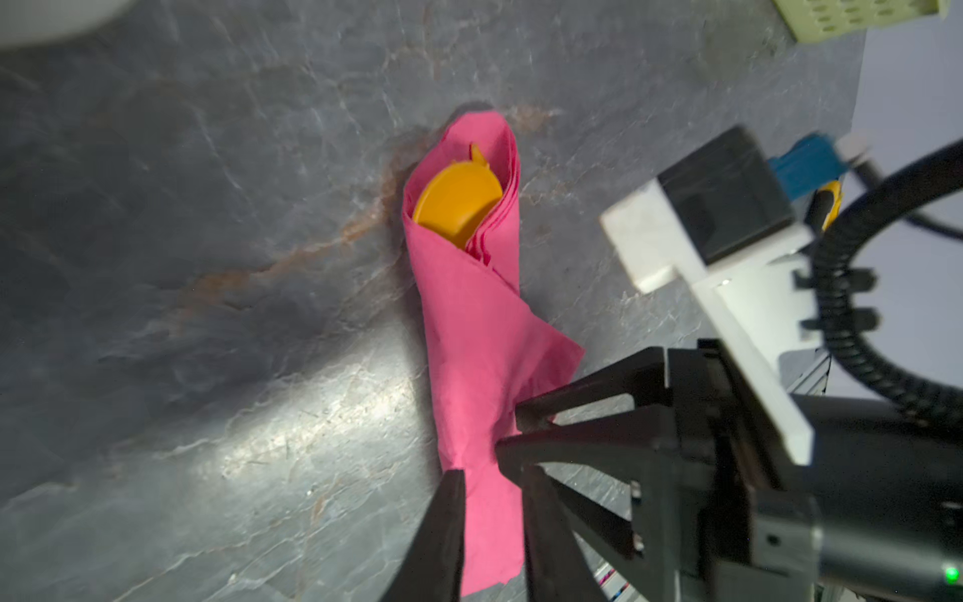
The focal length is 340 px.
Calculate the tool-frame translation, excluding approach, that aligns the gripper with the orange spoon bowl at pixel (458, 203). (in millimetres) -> left: 10mm; up: 60mm
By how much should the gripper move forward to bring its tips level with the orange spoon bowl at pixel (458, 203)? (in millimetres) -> 67mm
